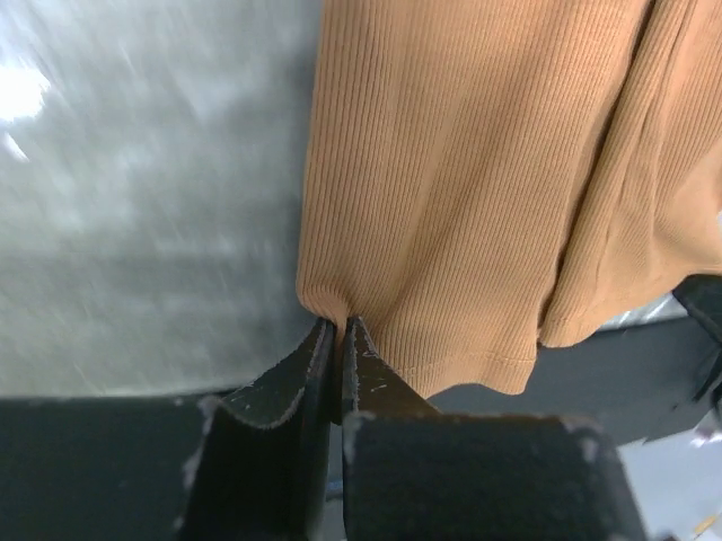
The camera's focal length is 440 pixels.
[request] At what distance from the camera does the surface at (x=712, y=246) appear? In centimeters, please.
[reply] The surface at (x=712, y=246) sits about 20 cm away.
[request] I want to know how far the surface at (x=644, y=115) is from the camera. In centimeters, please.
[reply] Approximately 15 cm.
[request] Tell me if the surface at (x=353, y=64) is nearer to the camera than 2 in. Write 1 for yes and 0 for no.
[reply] 0
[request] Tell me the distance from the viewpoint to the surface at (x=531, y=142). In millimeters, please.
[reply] Approximately 143 mm.
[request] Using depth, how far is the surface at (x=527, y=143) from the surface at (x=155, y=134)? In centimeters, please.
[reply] approx 11 cm
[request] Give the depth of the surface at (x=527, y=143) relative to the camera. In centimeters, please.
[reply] Depth: 14 cm.
